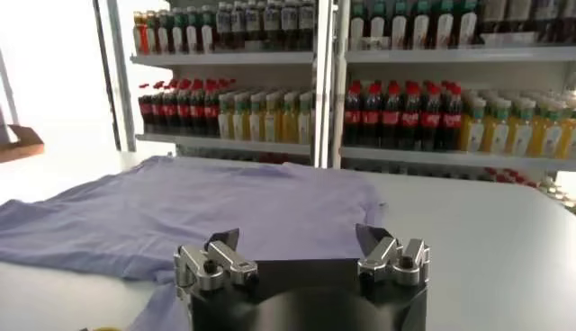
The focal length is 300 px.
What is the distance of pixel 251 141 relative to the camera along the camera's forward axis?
2.399 ft

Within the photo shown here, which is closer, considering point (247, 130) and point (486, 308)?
point (486, 308)

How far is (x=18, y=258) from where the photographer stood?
0.983ft

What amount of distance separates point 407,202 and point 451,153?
0.321 m

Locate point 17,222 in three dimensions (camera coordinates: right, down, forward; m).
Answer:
(-0.330, 0.064, 0.357)

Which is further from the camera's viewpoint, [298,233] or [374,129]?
[374,129]

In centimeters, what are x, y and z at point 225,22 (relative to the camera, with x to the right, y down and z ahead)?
(-16.1, -36.0, 72.7)

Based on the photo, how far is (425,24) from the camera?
61.6 centimetres

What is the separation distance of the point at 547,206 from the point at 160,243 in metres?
0.478

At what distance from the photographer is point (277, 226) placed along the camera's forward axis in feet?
1.150

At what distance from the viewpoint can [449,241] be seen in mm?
324

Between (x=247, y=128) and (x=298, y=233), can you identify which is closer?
(x=298, y=233)

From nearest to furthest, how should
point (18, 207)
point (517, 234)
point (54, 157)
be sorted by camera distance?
point (517, 234), point (18, 207), point (54, 157)

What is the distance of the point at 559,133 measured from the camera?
0.603 meters

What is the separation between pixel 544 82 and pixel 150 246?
89.7 centimetres

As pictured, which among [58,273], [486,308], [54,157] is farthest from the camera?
[54,157]

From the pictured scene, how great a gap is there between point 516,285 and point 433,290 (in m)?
0.077

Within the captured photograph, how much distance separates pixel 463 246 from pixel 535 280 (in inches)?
2.50

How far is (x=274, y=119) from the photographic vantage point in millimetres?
706

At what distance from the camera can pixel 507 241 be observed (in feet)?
1.060

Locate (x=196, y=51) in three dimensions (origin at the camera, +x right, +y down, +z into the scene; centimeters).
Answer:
(-24.6, -30.6, 77.5)

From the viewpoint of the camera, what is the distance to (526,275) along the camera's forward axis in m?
0.280

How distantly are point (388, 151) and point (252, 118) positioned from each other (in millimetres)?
322
